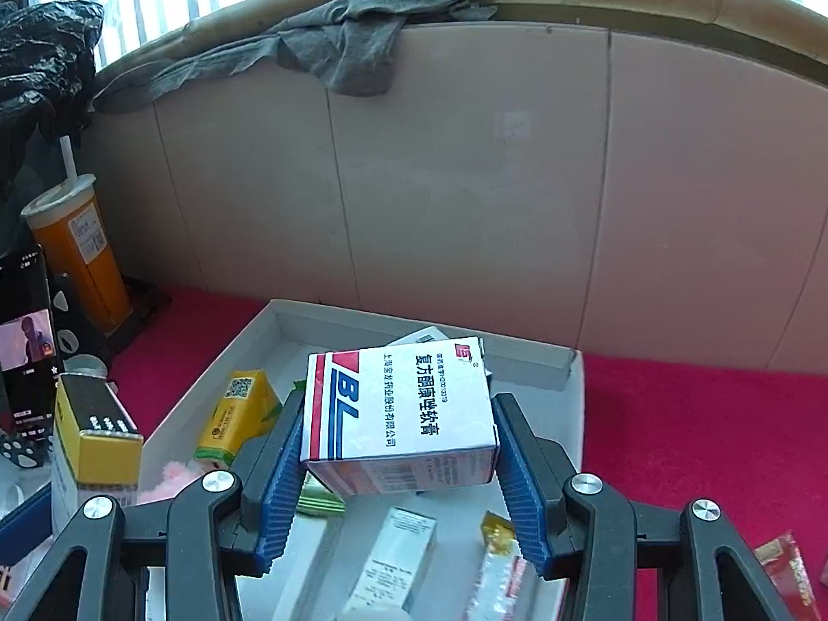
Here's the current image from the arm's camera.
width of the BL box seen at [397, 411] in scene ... 4.7 centimeters
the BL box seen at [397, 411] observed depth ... 10.2 centimeters
